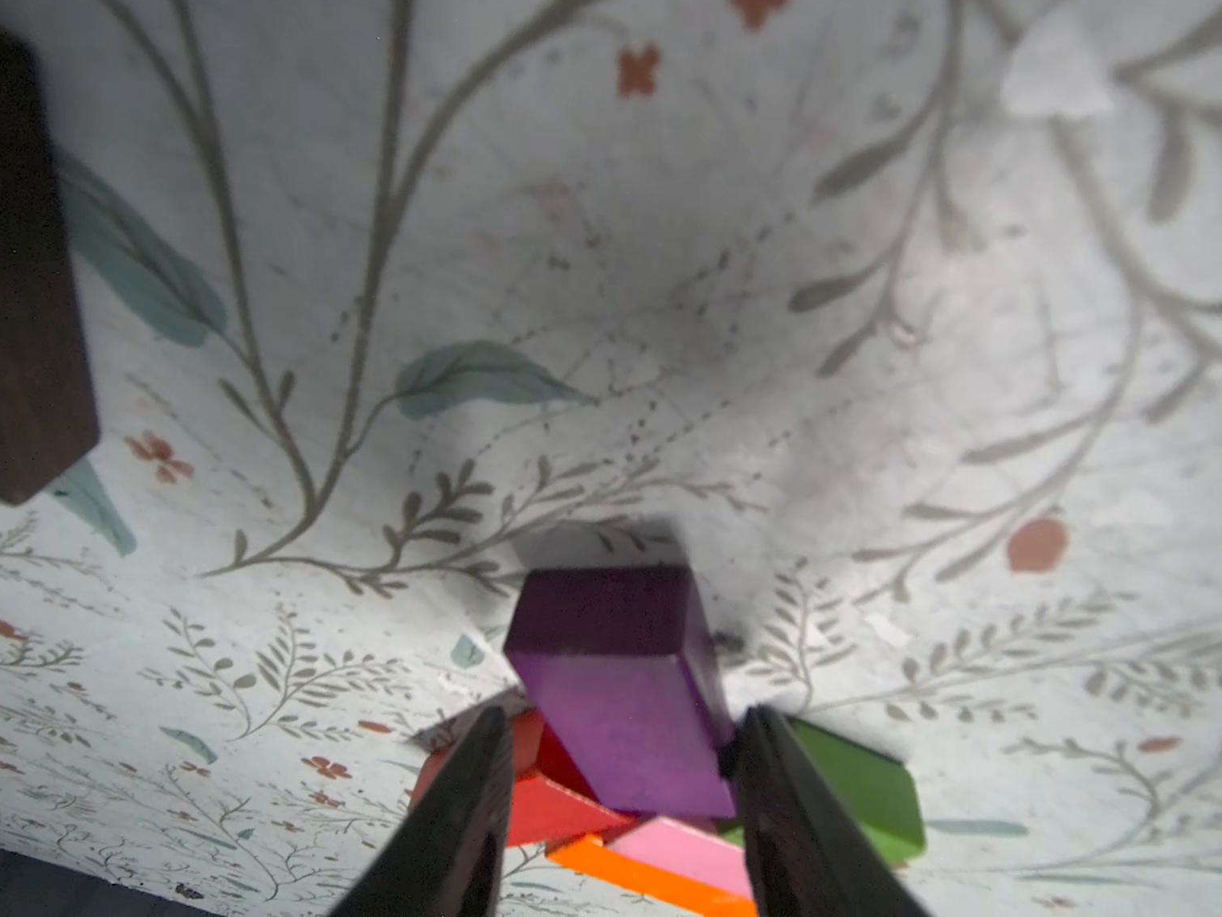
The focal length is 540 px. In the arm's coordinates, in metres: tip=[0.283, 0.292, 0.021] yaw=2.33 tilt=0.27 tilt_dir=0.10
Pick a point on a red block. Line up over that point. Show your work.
Red block: pixel (555, 806)
Spot straight below the gripper: (639, 733)
Error right in the image ≈ -0.018 m
Error up in the image ≈ -0.035 m
Image right, in the arm's axes = (cos(yaw), sin(yaw)) = (cos(2.33), sin(2.33)) = (-0.688, 0.725)
Image up, in the arm's axes = (-sin(yaw), cos(yaw)) = (-0.725, -0.688)
Move = error right × image right + error up × image up = -0.018 × (-0.688, 0.725) + (-0.035) × (-0.725, -0.688) = (0.038, 0.011) m
Goal = tip + move = (0.283, 0.292) + (0.038, 0.011) = (0.321, 0.303) m
Length of the move = √(0.038² + 0.011²) = 0.040 m
Lined up before the move (within 0.02 m)? 0.040 ≥ 0.02, so no
